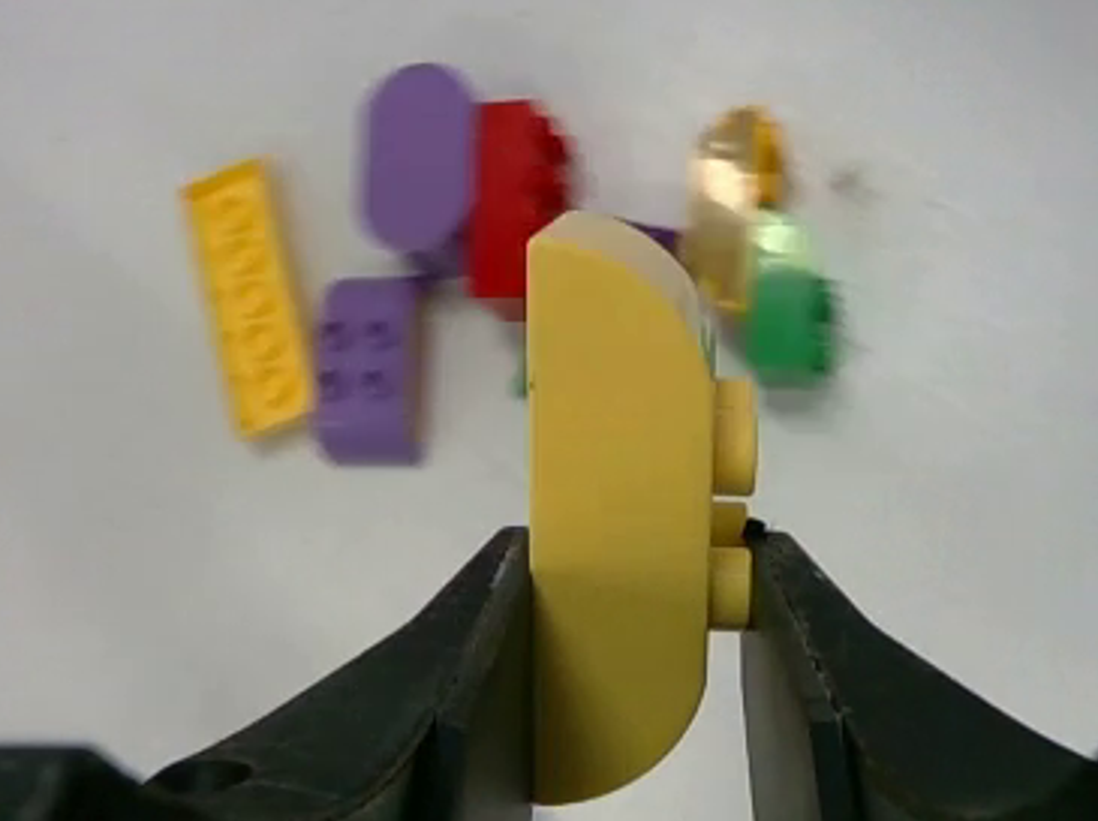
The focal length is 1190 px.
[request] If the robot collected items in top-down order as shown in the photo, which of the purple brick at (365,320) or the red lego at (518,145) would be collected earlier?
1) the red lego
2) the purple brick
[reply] 1)
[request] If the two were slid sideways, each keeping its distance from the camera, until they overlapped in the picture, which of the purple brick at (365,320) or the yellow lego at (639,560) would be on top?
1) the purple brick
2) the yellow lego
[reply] 2)
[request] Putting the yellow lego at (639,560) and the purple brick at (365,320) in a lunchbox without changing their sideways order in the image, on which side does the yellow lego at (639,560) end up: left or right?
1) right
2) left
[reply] 1)
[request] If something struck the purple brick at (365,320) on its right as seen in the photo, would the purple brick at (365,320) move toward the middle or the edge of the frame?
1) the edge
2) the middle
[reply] 1)
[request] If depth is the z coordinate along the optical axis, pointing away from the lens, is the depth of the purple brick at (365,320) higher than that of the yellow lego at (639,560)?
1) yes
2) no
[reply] 1)
